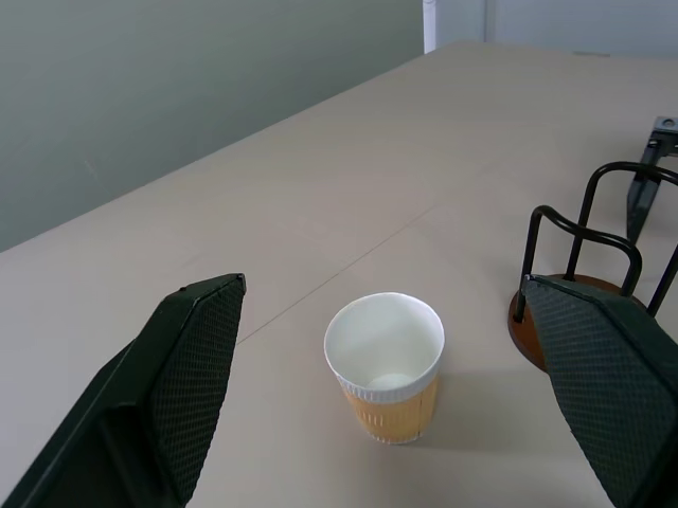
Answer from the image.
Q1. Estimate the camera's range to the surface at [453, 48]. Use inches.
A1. 36.3 in

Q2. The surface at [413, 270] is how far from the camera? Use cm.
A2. 42.4 cm

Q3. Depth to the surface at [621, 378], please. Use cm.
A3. 6.8 cm

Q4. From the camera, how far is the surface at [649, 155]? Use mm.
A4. 358 mm

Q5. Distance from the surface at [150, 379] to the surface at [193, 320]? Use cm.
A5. 1.4 cm

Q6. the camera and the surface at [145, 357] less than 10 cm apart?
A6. Yes

